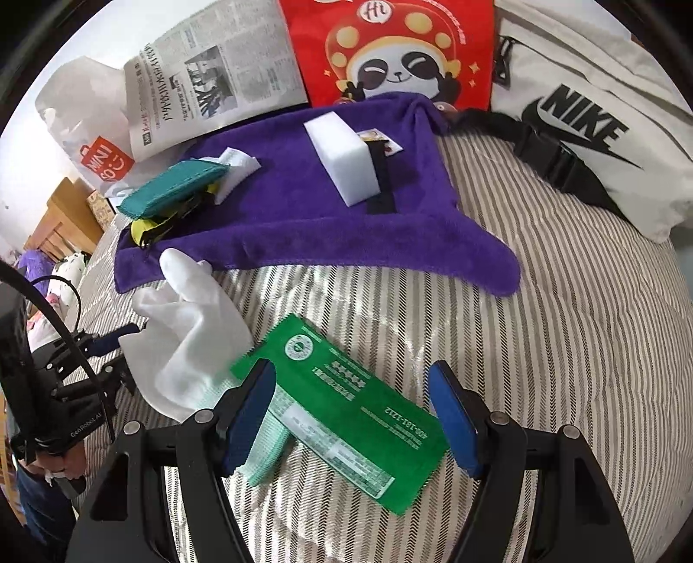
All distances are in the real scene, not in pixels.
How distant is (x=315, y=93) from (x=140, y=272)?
0.293m

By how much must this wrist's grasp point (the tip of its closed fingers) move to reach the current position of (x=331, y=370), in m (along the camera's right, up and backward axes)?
(-0.012, -0.006, -0.016)

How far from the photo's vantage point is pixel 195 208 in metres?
0.229

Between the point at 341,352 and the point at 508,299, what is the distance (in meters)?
0.110

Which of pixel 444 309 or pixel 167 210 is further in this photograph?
pixel 167 210

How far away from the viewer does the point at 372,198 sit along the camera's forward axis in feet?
0.673

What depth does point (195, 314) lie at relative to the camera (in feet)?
0.459

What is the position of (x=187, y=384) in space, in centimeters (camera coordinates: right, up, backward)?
(-9.6, -5.3, -12.7)

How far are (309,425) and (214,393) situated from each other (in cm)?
5.9

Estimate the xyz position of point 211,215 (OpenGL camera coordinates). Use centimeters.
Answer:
(-14.8, 8.3, -24.2)

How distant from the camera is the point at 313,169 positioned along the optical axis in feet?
0.795

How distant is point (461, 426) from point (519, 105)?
1.022 ft

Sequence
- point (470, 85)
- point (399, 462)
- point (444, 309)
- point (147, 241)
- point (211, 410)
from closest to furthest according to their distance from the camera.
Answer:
point (211, 410) → point (399, 462) → point (444, 309) → point (147, 241) → point (470, 85)

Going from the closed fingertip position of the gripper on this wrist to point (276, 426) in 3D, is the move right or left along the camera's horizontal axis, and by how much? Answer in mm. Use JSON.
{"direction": "left", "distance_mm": 42}

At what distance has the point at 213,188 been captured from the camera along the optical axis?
23.6cm

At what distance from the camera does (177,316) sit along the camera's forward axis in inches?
5.43

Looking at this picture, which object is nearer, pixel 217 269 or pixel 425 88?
pixel 217 269

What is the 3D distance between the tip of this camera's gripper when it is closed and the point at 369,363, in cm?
2.3

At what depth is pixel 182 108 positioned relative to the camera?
25.0cm

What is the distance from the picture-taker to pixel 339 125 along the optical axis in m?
0.182

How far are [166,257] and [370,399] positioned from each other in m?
0.159

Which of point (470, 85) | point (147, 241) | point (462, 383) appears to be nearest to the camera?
point (462, 383)

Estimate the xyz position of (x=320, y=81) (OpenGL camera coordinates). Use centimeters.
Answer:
(-3.9, 25.7, -24.3)

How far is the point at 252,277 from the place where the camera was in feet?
0.640

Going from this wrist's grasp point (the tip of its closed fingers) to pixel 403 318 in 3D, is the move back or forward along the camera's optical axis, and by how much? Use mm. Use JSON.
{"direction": "forward", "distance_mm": 28}

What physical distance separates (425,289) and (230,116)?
0.341 meters

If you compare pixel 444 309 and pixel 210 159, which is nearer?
pixel 444 309
